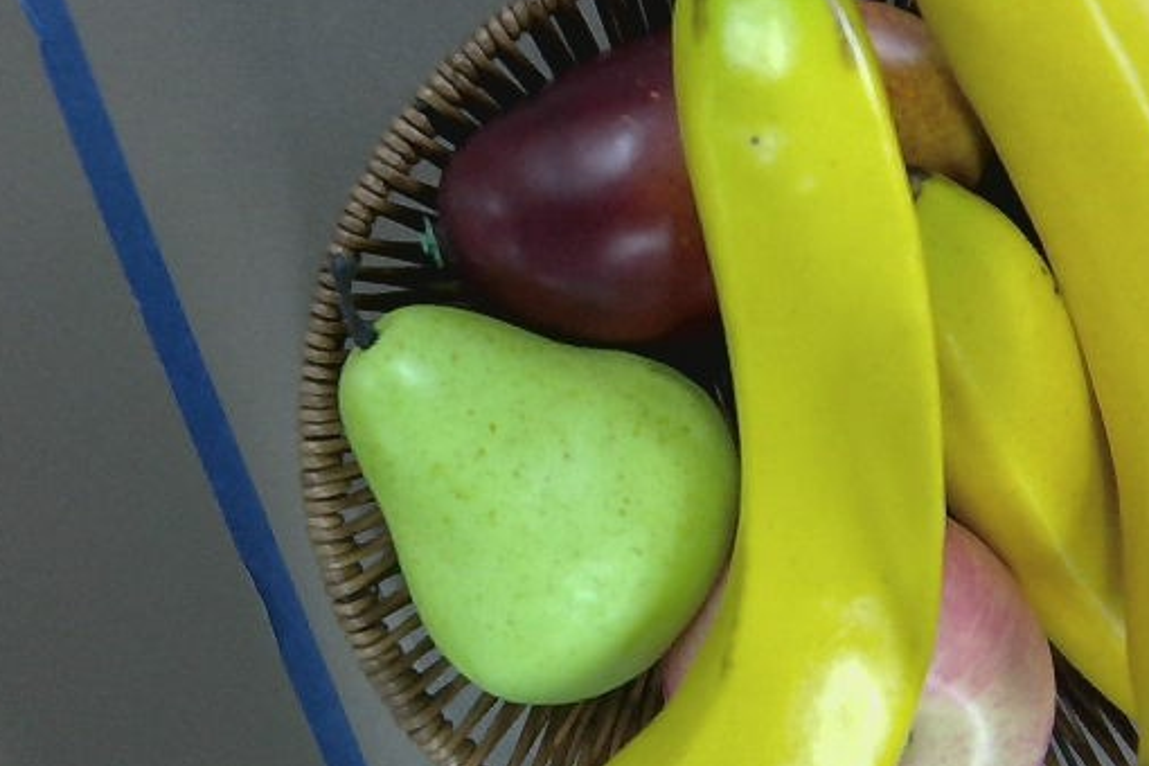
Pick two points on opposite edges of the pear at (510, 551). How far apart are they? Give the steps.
Physical size ~ 7.0 cm
Edge pixels: (476, 684), (565, 344)
Size in pixels = sqrt((565 - 476)**2 + (684 - 344)**2) = 351 px
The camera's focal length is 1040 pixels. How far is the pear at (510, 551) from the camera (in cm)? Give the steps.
Depth = focal length * physical size / size in pixels = 1040 * 7.0 / 351 = 20.7 cm
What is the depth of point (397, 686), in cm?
23.5
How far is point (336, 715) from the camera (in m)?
0.278
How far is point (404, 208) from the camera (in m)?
0.225
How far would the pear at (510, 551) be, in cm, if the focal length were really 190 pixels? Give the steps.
Depth = focal length * physical size / size in pixels = 190 * 7.0 / 351 = 3.8 cm
